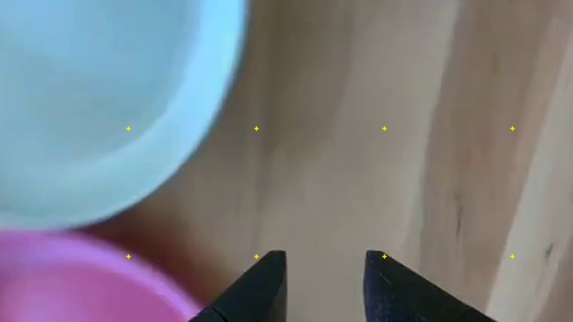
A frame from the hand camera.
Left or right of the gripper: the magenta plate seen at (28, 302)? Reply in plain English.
Hmm, left.
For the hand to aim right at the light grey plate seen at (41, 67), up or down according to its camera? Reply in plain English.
Head up to aim at the light grey plate seen at (41, 67).
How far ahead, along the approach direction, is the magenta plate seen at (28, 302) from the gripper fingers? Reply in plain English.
Close to 10.2 cm.
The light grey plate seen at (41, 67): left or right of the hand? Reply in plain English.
I'm going with left.
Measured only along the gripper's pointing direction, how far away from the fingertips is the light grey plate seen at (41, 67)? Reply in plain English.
About 10.4 cm, forward only.
